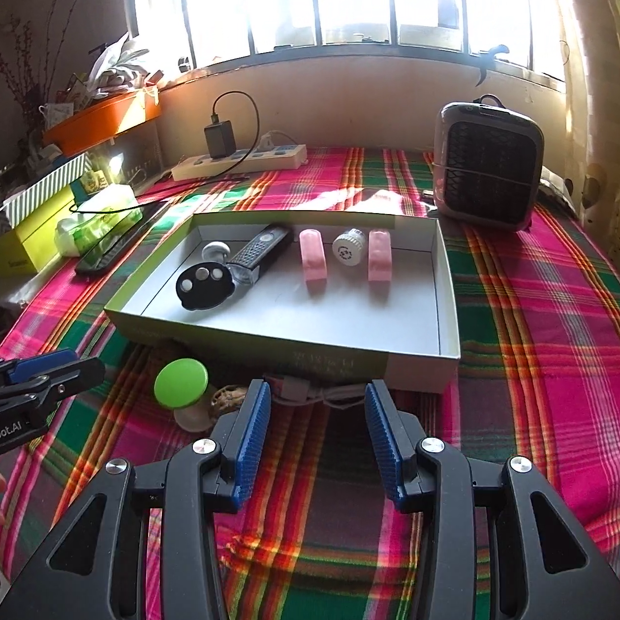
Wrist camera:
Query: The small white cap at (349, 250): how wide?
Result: About 3 cm across.
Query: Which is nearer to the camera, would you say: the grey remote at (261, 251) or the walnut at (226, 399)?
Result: The walnut.
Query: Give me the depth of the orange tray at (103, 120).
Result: Somewhere near 37 cm.
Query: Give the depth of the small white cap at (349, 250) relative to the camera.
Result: Somewhere near 24 cm.
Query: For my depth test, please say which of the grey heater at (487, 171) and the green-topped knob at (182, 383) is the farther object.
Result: The grey heater is further away.
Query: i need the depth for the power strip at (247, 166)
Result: Estimated at 46 cm.
